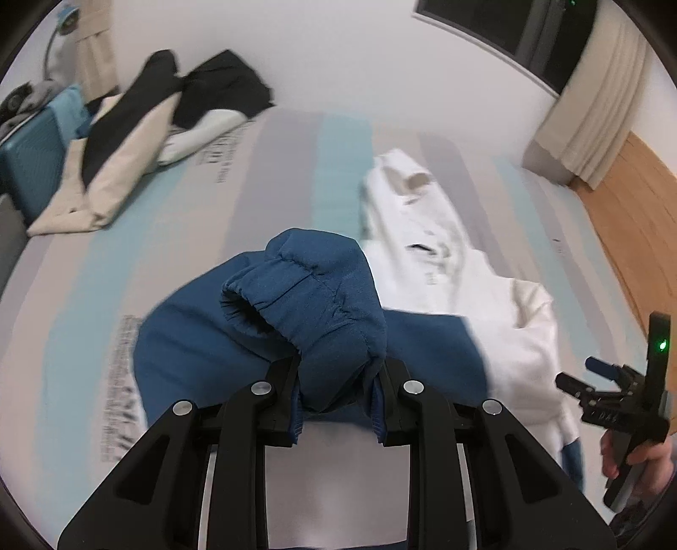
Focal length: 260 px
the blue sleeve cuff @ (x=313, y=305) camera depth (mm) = 93
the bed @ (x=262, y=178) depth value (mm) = 448
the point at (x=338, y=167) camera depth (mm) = 509
